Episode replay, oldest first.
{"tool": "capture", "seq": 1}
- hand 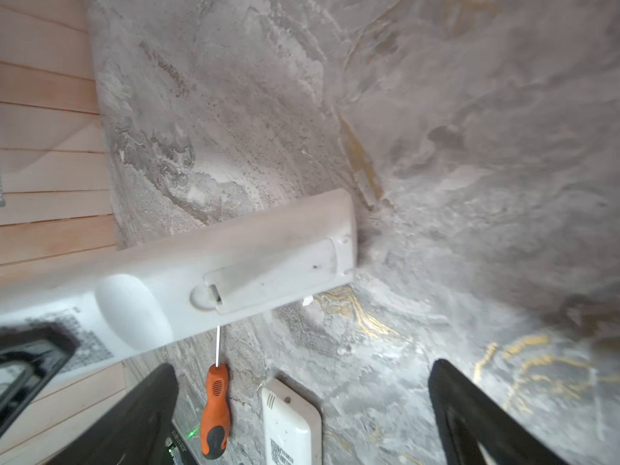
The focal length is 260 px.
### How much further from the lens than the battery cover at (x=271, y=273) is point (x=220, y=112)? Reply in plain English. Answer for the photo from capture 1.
The range offset of point (x=220, y=112) beyond the battery cover at (x=271, y=273) is 95 millimeters.

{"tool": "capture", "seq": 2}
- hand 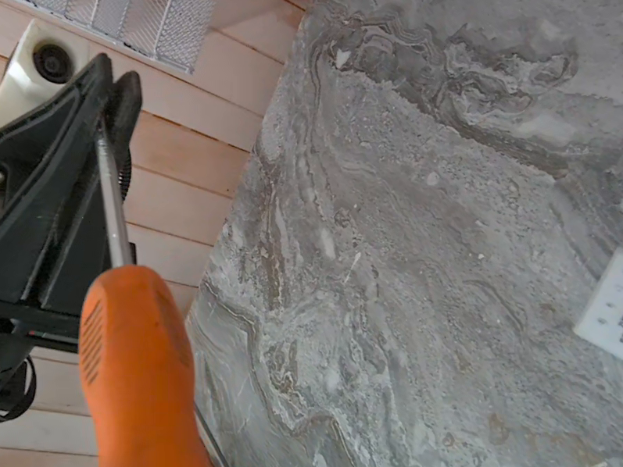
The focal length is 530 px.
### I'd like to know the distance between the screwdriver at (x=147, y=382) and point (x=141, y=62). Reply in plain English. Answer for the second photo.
Between the screwdriver at (x=147, y=382) and point (x=141, y=62), the distance is 578 millimeters.

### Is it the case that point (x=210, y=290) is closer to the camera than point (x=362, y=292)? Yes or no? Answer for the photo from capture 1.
yes

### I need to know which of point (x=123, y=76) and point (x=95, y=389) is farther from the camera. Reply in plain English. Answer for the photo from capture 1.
Of point (x=123, y=76) and point (x=95, y=389), the camera is farther from point (x=95, y=389).

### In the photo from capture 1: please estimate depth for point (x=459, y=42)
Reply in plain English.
The distance between the lens and point (x=459, y=42) is 105 millimeters.

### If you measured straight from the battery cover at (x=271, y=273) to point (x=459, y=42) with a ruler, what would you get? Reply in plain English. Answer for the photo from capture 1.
Point (x=459, y=42) lies at a distance from the battery cover at (x=271, y=273) of about 119 millimeters.

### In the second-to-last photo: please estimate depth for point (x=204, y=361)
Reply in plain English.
The photo places point (x=204, y=361) at a depth of 315 millimeters.

